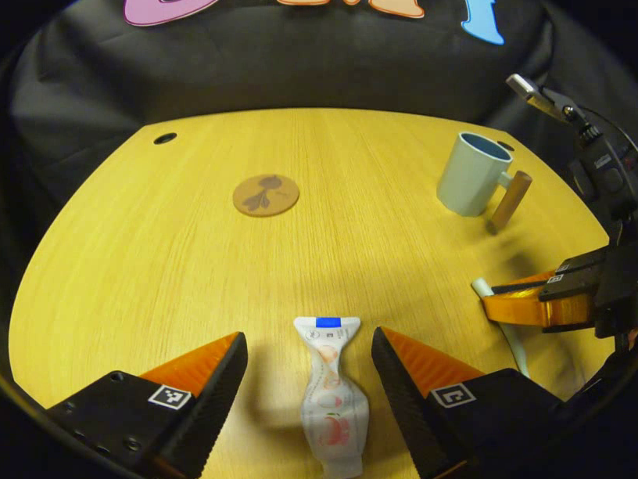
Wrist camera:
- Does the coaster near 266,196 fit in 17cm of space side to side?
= Yep
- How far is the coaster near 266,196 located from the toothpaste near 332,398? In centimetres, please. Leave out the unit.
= 23.6
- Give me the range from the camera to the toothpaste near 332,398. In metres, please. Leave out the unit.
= 0.121
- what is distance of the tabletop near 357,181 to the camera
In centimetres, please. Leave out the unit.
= 30.9
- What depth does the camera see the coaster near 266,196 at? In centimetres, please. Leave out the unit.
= 28.0
